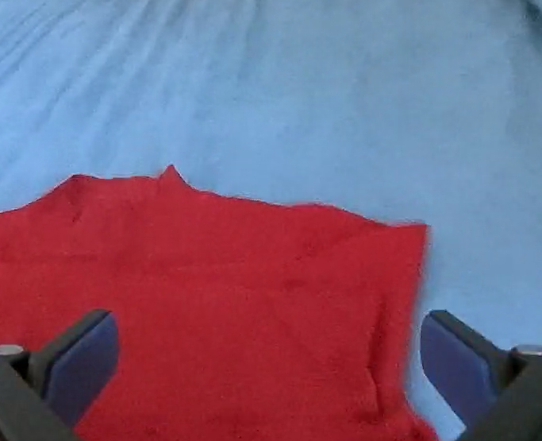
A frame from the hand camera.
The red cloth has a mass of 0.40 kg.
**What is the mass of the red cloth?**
0.40 kg

**Find the real distance, not the image one, between the red garment at (x=194, y=294) and the surface at (x=536, y=329).**
They're about 21.9 centimeters apart.

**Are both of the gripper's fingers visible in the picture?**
Yes, both are visible.

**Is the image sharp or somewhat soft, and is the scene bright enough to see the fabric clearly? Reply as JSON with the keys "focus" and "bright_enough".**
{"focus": "somewhat soft", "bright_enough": true}

**How far is the red garment at (x=194, y=294) from where the picture was taken?**
Looks like 39.1 centimeters.

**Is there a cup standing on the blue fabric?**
No, there isn't.

